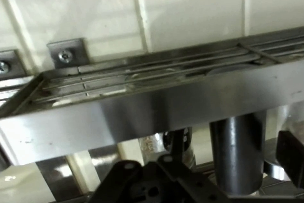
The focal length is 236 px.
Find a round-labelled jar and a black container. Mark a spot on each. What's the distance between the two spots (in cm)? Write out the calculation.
Round-labelled jar: at (152, 148), depth ≈ 17.1 cm
Black container: at (238, 155), depth ≈ 15.7 cm
Gap in the image plane ≈ 5.9 cm
Depth gap = 17.1 - 15.7 = 1.4 cm
Total distance = sqrt(gap in the image plane^2 + depth gap^2) = sqrt(5.9^2 + 1.4^2) = 6.1 cm
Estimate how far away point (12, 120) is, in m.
0.103
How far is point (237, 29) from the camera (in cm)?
19.4
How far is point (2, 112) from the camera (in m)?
0.115
